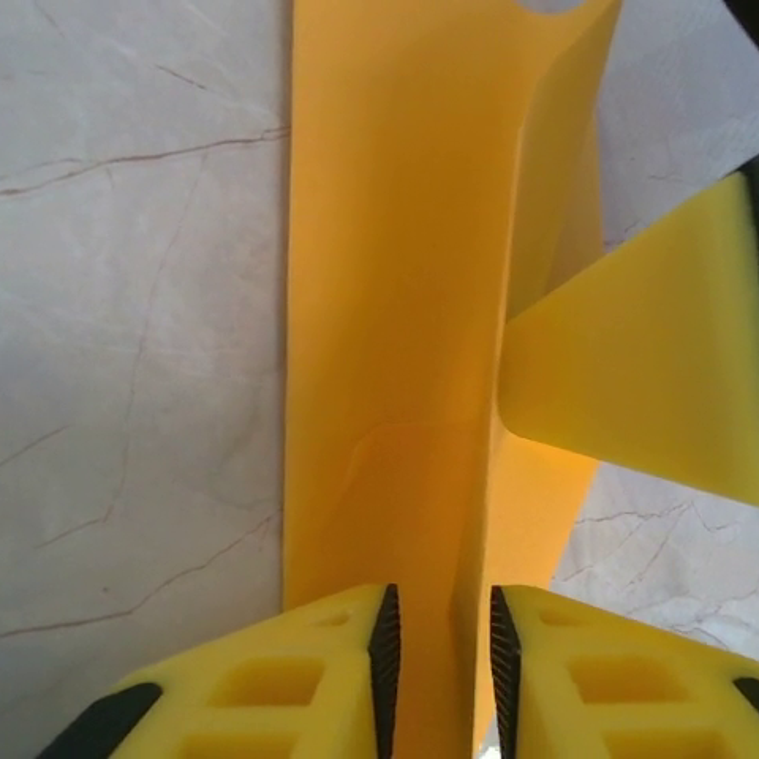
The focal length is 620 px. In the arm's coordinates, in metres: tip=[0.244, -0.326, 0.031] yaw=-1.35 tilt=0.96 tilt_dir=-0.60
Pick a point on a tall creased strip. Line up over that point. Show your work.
Tall creased strip: at (392, 317)
Where the gripper would land: (387, 604)
Offset right in the image ≈ -0.001 m
Offset up in the image ≈ 0.047 m
Image right, in the arm's axes = (cos(yaw), sin(yaw)) = (cos(-1.35), sin(-1.35)) = (0.219, -0.976)
Image up, in the arm's axes = (-sin(yaw), cos(yaw)) = (0.976, 0.219)
Move = offset right · image right + offset up · image up = -0.001 · (0.219, -0.976) + 0.047 · (0.976, 0.219) = (0.046, 0.011) m
New position = tip + move = (0.244, -0.326) + (0.046, 0.011) = (0.290, -0.315) m
Length of the move = √(0.046² + 0.011²) = 0.047 m
Already lined up (within 0.02 m)? 0.047 ≥ 0.02, so no
